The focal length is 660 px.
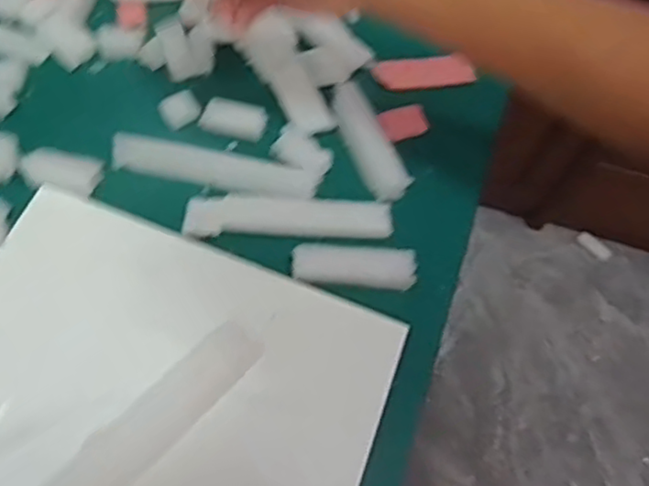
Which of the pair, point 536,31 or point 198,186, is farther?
point 198,186

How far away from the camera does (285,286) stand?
469 mm

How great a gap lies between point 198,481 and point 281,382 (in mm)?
79

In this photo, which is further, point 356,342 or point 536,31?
point 356,342

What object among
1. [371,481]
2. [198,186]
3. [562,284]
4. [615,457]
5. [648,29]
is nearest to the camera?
[648,29]

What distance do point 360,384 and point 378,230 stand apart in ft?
0.373

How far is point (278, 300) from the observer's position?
462mm

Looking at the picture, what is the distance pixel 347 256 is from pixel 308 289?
38 millimetres

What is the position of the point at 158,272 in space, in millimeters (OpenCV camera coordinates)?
(-120, 21, 468)

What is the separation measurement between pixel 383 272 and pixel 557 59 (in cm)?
18.0

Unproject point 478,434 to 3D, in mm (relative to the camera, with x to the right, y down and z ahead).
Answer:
(236, 301, 1163)

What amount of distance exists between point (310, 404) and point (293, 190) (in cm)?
15.7

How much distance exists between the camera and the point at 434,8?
1.289ft

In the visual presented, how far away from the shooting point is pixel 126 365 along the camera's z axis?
1.481 feet

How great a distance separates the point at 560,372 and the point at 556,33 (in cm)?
94.1

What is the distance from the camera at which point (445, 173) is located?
0.544 meters

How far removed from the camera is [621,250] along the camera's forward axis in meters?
1.289

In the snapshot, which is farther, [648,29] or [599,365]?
[599,365]

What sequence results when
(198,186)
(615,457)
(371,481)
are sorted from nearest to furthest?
(371,481) → (198,186) → (615,457)

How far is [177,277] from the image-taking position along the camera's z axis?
465 millimetres

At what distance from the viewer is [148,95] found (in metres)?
0.550

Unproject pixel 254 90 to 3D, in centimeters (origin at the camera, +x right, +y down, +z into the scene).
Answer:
(-6.1, -13.3, 56.3)

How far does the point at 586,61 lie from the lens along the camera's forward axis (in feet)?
1.247
